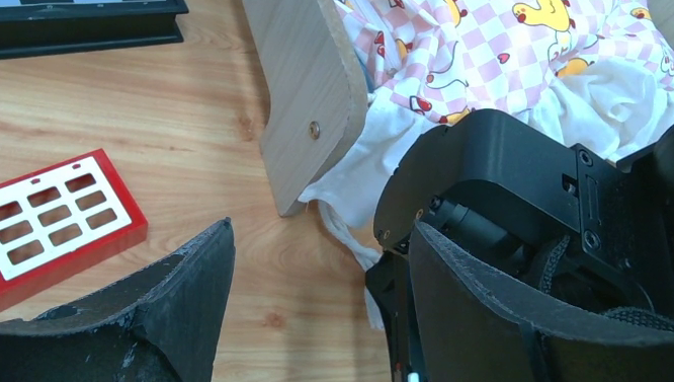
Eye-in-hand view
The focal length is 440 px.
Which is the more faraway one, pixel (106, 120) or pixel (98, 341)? pixel (106, 120)
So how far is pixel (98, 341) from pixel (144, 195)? around 11.3 in
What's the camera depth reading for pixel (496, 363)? around 3.0 in
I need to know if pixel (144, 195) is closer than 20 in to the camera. yes
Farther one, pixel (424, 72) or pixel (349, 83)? pixel (424, 72)
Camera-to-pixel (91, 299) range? around 3.3 in
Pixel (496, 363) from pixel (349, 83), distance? around 7.8 in
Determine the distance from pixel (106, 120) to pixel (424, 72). around 9.6 in
